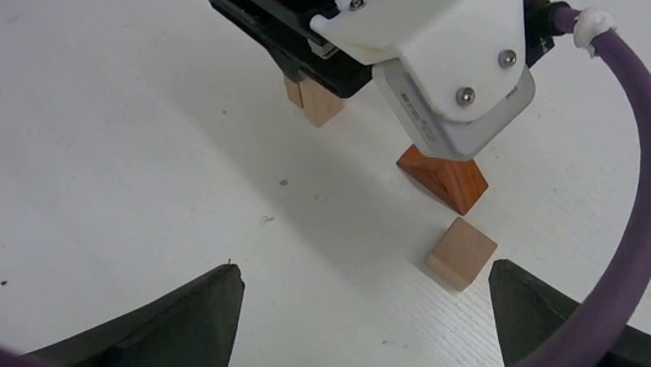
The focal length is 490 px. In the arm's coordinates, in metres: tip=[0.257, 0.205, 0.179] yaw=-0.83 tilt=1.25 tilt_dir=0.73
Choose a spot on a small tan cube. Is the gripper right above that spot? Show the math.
Small tan cube: at (462, 252)
Where the gripper would land: (367, 336)
Gap right in the picture ≈ 0.056 m
Gap up in the picture ≈ 0.045 m
Picture right, in the arm's axes = (cos(yaw), sin(yaw)) = (cos(-0.83), sin(-0.83)) = (0.675, -0.738)
Picture up, in the arm's axes = (-sin(yaw), cos(yaw)) = (0.738, 0.675)
Move = gap right × picture right + gap up × picture up = 0.056 × (0.675, -0.738) + 0.045 × (0.738, 0.675) = (0.071, -0.011) m
Goal = tip + move = (0.257, 0.205) + (0.071, -0.011) = (0.328, 0.194) m
Distance to move = √(0.071² + (-0.011)²) = 0.072 m
Lined up (within 0.02 m)? 0.072 ≥ 0.02, so no
